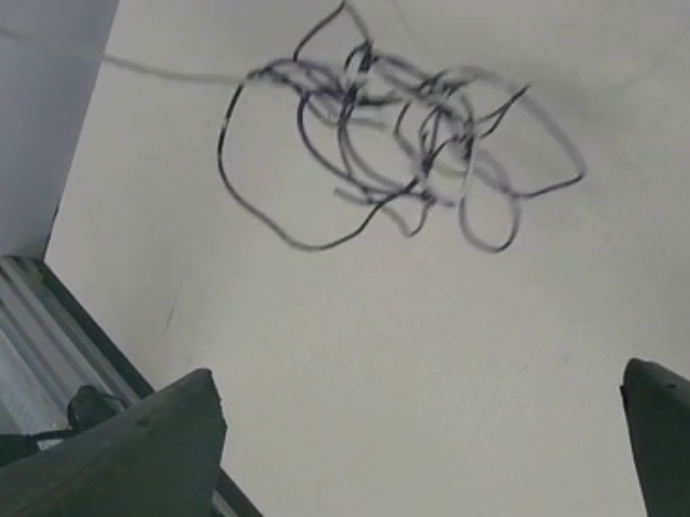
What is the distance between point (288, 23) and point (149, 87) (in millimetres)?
171

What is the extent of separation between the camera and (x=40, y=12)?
0.717 metres

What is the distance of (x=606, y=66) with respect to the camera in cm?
36.1

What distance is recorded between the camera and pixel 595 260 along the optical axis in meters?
0.361

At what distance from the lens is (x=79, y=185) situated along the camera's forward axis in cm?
71.2

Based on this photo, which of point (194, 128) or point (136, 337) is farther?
point (136, 337)

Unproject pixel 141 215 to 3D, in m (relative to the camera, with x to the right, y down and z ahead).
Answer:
(-0.168, -0.035, 0.640)

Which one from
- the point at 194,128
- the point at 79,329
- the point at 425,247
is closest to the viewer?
the point at 425,247

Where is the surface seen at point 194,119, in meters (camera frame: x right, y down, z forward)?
(-0.115, -0.108, 0.594)

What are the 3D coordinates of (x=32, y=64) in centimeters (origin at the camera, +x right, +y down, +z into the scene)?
(-29.1, -18.2, 73.6)

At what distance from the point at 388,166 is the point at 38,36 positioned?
1.432ft

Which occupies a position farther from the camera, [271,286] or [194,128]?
[194,128]

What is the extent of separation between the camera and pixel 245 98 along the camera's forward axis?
1.815 feet

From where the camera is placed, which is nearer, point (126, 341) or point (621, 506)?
point (621, 506)

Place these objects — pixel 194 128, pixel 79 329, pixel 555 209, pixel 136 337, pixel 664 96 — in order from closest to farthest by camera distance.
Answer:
pixel 664 96 < pixel 555 209 < pixel 194 128 < pixel 136 337 < pixel 79 329

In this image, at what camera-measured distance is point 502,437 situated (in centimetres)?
39.3

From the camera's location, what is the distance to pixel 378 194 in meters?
0.460

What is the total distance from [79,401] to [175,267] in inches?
6.51

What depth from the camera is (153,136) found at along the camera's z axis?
0.634 m

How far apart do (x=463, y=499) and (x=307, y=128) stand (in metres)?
0.262

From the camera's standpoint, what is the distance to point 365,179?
1.537ft

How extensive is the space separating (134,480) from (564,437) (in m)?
0.304

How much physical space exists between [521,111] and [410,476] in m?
0.222
